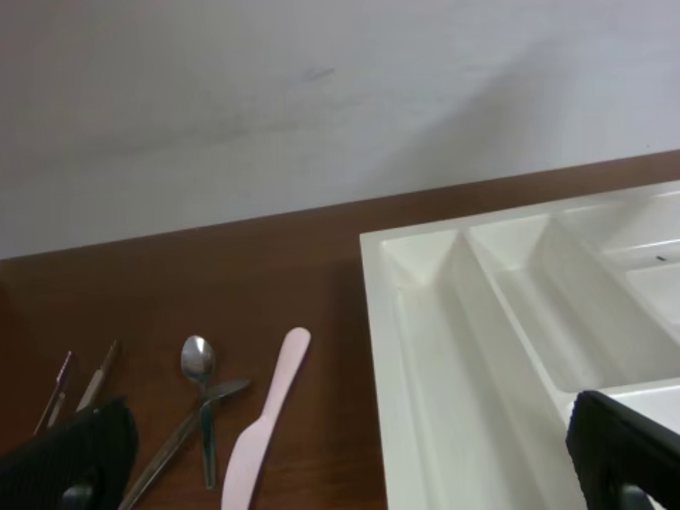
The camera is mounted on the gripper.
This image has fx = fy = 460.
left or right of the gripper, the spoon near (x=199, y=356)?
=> Left
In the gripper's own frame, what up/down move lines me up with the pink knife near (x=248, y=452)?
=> 17.6 cm down
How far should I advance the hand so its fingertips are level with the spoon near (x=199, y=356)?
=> 22.5 cm
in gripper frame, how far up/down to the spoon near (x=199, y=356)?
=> 16.2 cm down
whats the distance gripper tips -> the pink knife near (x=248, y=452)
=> 23.7 cm
